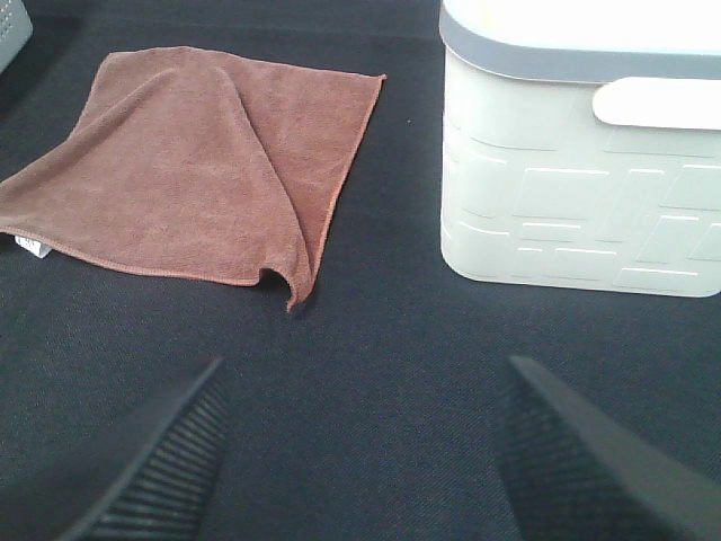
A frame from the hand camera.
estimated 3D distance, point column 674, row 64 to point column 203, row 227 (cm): 35.9
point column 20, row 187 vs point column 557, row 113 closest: point column 557, row 113
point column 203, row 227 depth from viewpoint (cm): 47.9
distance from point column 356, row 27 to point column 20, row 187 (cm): 40.3
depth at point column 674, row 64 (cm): 26.0
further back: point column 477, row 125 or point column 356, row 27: point column 356, row 27
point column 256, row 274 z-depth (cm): 44.3
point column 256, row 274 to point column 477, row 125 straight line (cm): 21.6
